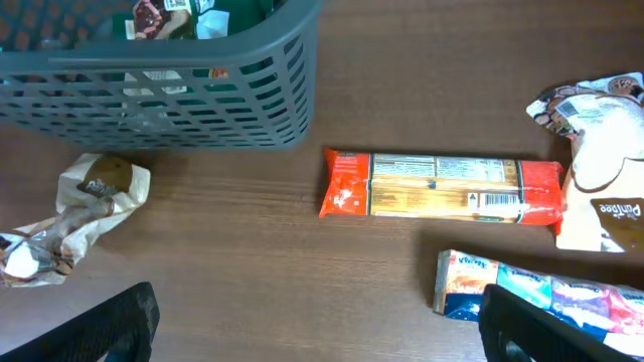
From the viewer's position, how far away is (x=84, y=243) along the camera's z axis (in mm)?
418

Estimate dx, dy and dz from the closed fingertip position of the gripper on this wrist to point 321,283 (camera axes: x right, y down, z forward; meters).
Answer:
(0.003, 0.097, 0.324)

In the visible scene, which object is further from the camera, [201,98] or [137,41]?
[201,98]

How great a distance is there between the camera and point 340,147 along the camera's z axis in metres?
0.466

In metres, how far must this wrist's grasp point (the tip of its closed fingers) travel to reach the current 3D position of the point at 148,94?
0.251

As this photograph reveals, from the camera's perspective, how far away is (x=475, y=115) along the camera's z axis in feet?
1.509

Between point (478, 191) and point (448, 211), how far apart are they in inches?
1.70

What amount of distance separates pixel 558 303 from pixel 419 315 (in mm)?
146

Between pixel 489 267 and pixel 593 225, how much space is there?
15.4 cm

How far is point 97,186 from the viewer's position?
1.518ft

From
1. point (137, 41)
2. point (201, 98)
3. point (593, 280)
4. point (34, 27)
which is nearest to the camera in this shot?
point (137, 41)

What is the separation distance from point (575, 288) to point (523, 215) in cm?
9.0

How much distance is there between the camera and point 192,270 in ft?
1.440

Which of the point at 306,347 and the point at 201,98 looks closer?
the point at 201,98

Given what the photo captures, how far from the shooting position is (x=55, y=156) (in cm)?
50.5

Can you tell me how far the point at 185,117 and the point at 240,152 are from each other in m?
0.163

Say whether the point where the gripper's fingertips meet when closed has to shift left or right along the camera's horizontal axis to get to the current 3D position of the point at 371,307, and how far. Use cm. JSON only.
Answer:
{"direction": "right", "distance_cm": 6.6}

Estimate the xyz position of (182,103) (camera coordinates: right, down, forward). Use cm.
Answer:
(-12.1, -6.9, 28.9)

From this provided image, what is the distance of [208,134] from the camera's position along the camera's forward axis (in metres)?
0.369

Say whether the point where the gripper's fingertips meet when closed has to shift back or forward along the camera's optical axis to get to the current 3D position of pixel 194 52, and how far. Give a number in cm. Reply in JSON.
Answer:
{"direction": "forward", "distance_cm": 10.5}

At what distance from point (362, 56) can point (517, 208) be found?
0.996 feet

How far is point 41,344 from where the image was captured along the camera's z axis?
0.199 ft

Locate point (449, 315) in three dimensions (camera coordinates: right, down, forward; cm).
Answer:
(13.8, 14.3, 34.5)

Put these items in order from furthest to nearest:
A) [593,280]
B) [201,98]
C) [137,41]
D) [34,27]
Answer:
[34,27] > [593,280] > [201,98] > [137,41]

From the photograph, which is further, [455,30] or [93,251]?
[455,30]

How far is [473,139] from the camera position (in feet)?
1.478

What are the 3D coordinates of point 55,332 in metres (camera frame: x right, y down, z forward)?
(-0.053, 0.031, 0.065)
